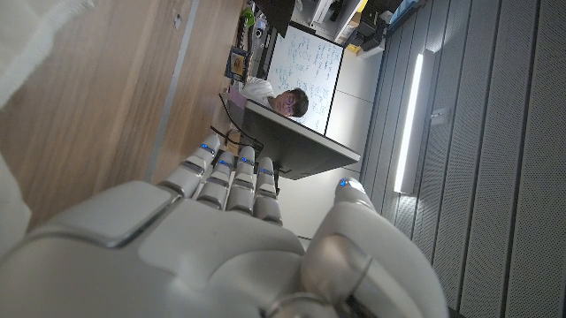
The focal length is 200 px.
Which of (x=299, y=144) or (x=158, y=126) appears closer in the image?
(x=158, y=126)

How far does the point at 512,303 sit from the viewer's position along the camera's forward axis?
986mm

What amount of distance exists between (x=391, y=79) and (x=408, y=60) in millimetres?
239

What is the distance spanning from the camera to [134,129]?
197 mm

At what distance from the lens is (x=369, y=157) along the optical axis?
7.766ft

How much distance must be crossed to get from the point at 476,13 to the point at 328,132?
4.997ft

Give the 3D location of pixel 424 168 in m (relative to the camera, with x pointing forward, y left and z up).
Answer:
(1.649, -1.219, -0.036)

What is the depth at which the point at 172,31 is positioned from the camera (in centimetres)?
22.1

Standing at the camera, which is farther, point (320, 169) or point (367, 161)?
point (367, 161)

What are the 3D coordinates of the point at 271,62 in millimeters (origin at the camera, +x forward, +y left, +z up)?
(2065, 85, 989)

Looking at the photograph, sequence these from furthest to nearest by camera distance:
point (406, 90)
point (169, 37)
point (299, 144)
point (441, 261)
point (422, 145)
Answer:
point (406, 90), point (422, 145), point (441, 261), point (299, 144), point (169, 37)

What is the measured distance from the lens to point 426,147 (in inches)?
66.16

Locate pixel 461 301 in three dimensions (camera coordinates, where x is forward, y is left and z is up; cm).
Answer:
(117.9, -109.5, -76.8)

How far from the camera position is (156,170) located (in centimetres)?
26.8

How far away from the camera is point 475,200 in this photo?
124.2 cm

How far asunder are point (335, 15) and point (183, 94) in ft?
8.39

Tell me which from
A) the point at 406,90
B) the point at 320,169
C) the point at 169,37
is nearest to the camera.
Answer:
the point at 169,37

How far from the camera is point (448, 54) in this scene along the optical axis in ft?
5.67

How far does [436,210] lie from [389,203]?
448mm

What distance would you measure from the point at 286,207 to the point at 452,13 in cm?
236.8

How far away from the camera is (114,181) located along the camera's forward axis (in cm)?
18.4

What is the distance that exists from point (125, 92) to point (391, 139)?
236.7 centimetres

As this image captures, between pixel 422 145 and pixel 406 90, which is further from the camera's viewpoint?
pixel 406 90
